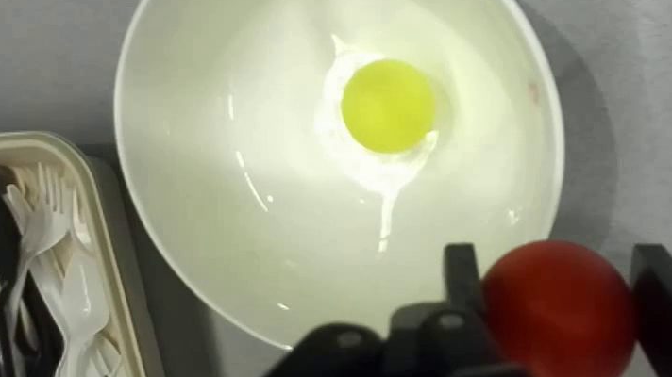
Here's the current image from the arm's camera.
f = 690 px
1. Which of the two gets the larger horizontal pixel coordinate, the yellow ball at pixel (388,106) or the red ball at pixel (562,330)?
the red ball
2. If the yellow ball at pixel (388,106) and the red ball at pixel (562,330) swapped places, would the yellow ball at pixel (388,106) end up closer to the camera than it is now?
yes
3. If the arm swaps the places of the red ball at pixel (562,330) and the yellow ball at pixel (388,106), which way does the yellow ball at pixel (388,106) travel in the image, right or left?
right
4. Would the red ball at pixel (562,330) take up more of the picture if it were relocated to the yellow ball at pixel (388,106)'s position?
no
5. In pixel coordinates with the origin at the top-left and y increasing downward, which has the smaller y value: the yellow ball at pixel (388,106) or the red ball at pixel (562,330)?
the yellow ball
